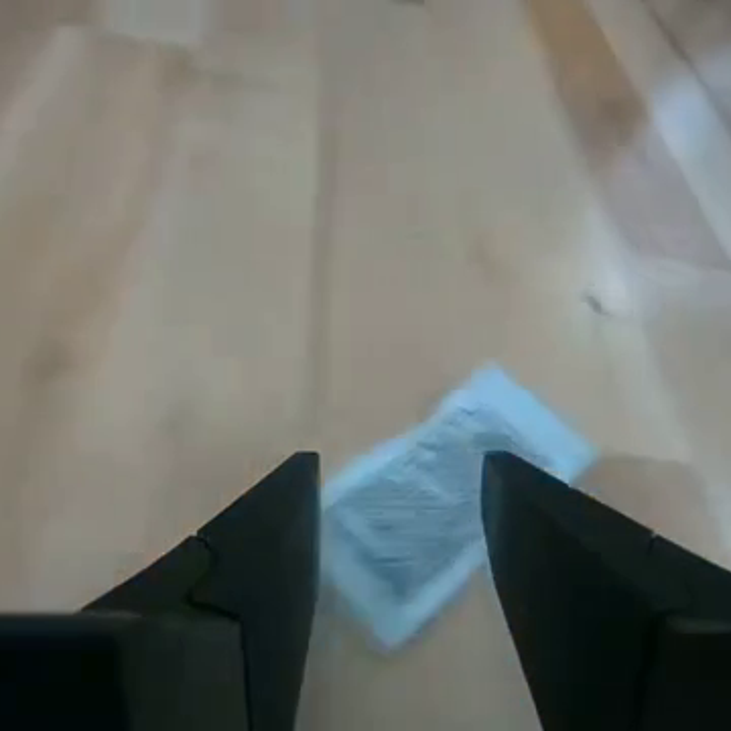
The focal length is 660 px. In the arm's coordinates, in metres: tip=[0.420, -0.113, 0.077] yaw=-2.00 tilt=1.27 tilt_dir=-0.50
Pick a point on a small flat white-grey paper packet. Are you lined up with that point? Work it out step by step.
Small flat white-grey paper packet: pixel (441, 498)
Going straight down, the gripper lands at: (379, 554)
Error right in the picture ≈ 0.013 m
Error up in the picture ≈ 0.014 m
Picture right, in the arm's axes = (cos(yaw), sin(yaw)) = (cos(-2.00), sin(-2.00)) = (-0.416, -0.909)
Picture up, in the arm's axes = (-sin(yaw), cos(yaw)) = (0.909, -0.416)
Move = error right × picture right + error up × picture up = 0.013 × (-0.416, -0.909) + 0.014 × (0.909, -0.416) = (0.007, -0.018) m
Target = tip + move = (0.420, -0.113) + (0.007, -0.018) = (0.427, -0.131) m
Distance to move = √(0.007² + (-0.018)²) = 0.019 m
Lined up (within 0.02 m)? 0.019 < 0.02, so yes
